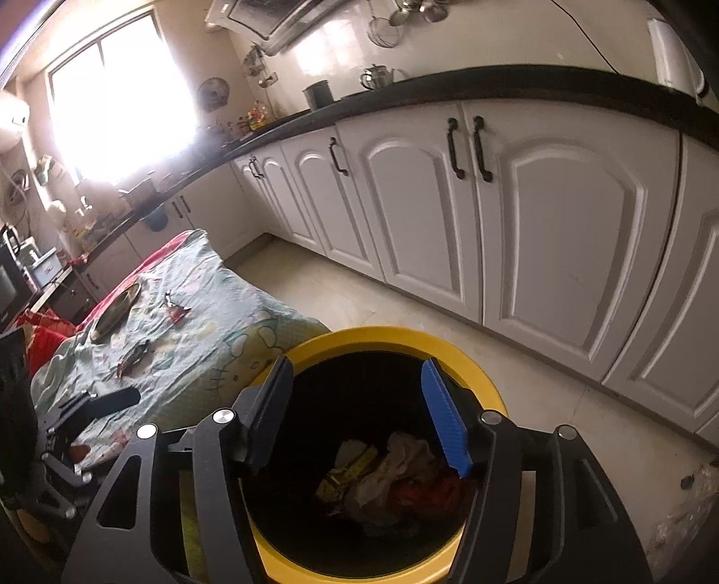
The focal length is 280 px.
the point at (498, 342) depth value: 30 inches
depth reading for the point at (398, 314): 40 inches
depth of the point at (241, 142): 52 inches
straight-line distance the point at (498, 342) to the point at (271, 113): 80 inches
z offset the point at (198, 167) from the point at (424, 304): 21 inches
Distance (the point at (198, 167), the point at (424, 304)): 67 inches
